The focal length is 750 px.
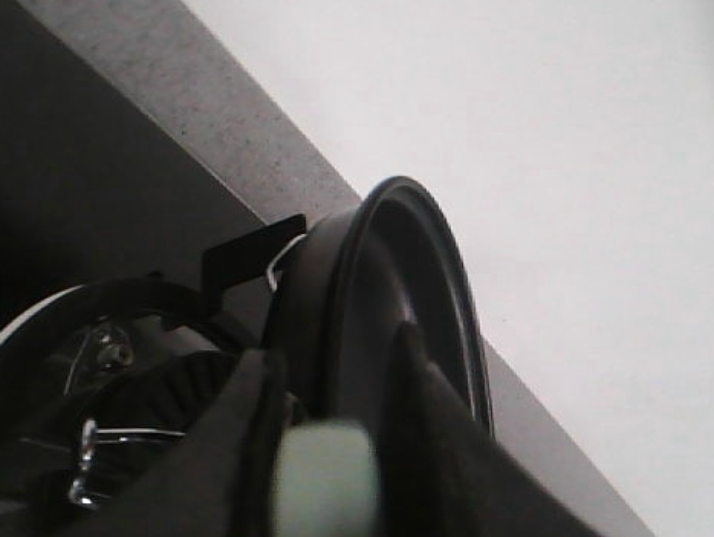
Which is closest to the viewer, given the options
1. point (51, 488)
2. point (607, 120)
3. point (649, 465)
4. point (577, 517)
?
point (577, 517)

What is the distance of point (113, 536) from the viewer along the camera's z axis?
0.066 meters

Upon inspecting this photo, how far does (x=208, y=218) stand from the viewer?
0.353 metres

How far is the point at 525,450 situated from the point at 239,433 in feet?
2.017

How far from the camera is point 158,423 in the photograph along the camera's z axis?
216 millimetres

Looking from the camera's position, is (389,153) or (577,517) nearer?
(577,517)

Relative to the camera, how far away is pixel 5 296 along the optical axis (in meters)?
0.239

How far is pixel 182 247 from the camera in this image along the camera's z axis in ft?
1.078

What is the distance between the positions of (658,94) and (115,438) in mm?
376

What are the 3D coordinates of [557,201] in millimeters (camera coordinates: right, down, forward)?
(139, -47, 521)

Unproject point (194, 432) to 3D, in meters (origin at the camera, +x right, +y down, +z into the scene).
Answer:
(-0.019, 0.020, 0.091)

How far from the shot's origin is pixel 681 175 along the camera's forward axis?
0.499m

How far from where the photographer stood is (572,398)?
2.497ft

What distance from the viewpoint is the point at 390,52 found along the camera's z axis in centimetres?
42.1

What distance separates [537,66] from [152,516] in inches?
15.82

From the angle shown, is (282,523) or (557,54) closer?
(282,523)

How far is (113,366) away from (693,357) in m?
0.585

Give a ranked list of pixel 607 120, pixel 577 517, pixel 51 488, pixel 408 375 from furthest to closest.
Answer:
1. pixel 607 120
2. pixel 51 488
3. pixel 408 375
4. pixel 577 517

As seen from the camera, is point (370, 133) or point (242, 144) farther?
point (370, 133)

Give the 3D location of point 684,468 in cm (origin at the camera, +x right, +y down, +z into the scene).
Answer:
(37.6, 22.9, 88.4)

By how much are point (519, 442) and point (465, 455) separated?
59.7 cm

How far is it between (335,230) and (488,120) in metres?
0.293

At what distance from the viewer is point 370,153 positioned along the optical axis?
1.599ft
